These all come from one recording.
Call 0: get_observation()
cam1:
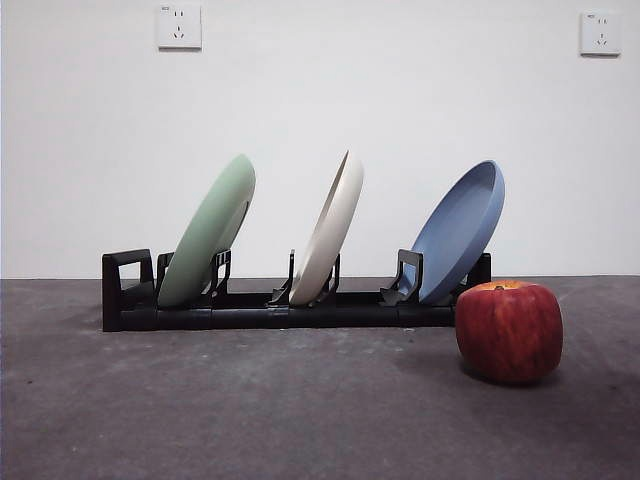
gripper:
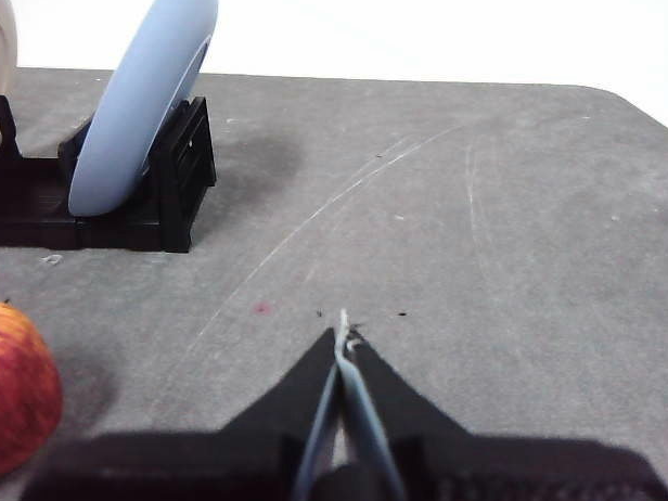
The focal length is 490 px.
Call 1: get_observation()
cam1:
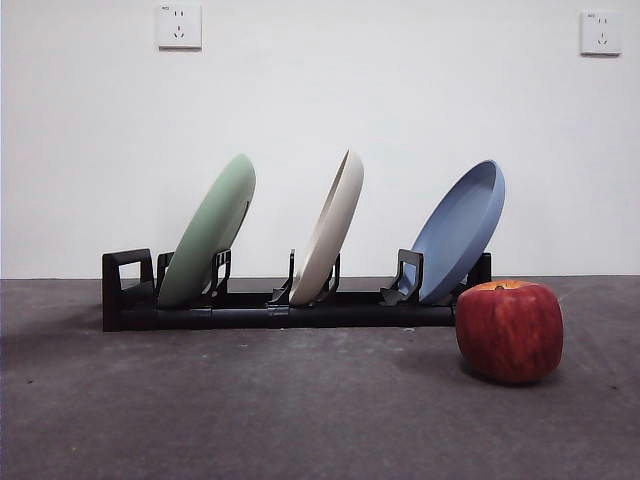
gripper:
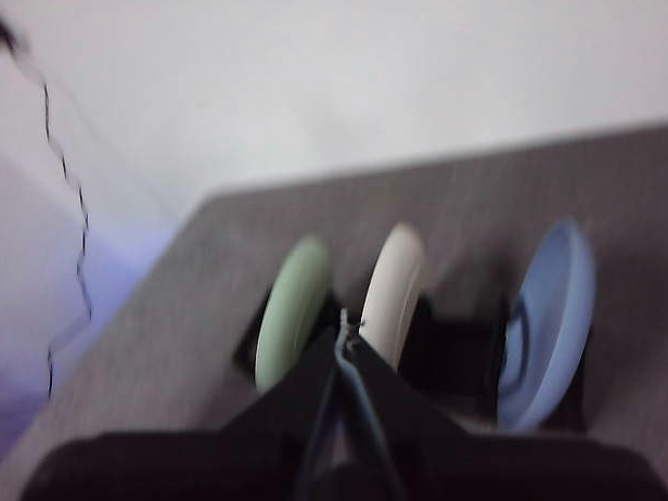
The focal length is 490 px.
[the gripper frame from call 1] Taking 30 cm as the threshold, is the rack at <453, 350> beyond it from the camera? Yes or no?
yes
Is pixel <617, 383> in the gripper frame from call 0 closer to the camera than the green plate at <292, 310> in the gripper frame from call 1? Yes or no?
yes
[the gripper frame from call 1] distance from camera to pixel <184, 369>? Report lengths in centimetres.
78.4
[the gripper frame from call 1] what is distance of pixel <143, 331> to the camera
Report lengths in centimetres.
90.7
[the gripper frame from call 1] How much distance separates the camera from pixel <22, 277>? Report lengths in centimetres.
129.6
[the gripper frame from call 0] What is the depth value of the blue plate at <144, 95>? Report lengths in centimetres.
27.2
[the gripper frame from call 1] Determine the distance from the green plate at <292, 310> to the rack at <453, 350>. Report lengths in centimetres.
19.7
